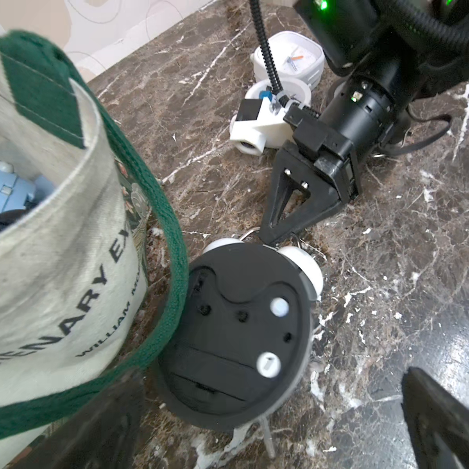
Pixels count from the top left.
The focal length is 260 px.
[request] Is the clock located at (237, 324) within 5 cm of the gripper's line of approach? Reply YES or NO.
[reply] YES
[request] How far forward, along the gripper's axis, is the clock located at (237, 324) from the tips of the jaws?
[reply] 1.8 in
